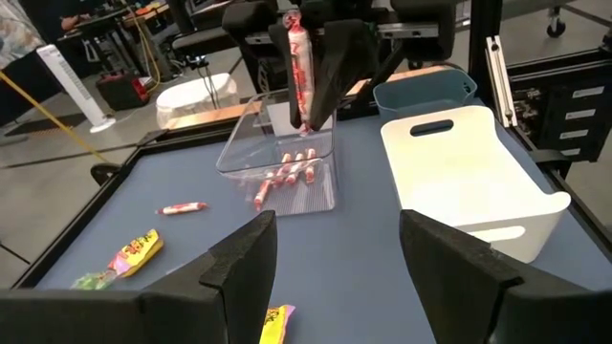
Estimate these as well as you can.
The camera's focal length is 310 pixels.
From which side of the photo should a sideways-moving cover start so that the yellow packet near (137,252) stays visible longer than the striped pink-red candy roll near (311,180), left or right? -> right
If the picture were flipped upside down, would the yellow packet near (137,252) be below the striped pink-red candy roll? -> no
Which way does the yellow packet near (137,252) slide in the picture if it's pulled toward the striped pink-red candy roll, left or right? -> right
